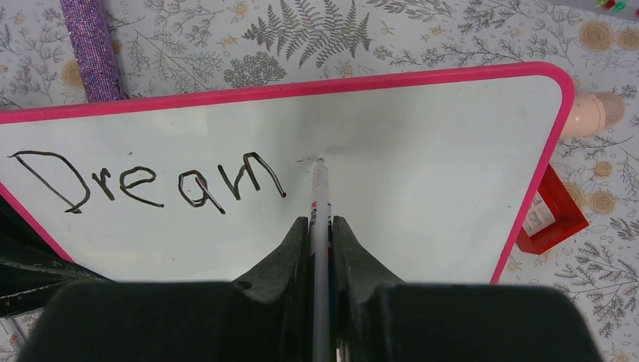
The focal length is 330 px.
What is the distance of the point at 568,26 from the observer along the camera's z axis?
39.4 cm

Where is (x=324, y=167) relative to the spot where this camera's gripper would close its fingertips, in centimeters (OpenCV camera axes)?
(0.2, -2.8, 3.4)

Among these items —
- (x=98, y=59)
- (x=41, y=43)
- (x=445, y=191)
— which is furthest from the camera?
(x=41, y=43)

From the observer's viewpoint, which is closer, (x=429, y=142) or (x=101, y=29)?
(x=429, y=142)

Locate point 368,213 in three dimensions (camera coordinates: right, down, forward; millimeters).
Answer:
(32, 20, 227)

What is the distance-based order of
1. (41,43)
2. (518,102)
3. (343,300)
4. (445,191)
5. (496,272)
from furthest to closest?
1. (41,43)
2. (496,272)
3. (445,191)
4. (518,102)
5. (343,300)

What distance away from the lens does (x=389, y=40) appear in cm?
39.6

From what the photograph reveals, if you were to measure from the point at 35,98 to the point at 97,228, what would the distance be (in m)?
0.292

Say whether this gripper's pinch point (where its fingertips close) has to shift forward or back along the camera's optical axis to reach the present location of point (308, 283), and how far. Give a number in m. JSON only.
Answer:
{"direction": "back", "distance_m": 0.048}

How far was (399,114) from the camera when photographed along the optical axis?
0.181m

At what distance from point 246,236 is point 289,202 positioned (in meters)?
0.047

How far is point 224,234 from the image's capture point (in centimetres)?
23.8

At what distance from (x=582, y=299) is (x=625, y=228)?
0.096 metres

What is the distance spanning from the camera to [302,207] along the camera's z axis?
0.223 m

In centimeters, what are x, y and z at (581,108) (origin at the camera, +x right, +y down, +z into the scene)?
(27.4, -8.0, 34.1)

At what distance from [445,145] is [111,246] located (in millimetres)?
249

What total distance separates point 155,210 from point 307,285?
0.539ft

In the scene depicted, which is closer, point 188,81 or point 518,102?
point 518,102

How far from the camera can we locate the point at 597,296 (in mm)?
366

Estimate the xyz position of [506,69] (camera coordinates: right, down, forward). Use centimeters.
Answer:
(9.5, -6.0, 16.7)

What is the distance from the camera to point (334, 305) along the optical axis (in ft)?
0.309

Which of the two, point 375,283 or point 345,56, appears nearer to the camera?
point 375,283

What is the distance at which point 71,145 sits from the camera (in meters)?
0.188

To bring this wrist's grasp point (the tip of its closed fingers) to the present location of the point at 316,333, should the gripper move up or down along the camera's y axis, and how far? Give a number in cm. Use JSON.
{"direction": "down", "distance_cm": 2.1}

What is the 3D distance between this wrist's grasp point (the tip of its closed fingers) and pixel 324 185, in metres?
0.022

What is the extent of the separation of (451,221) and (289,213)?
4.57 inches

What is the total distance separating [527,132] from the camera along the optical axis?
0.189 meters
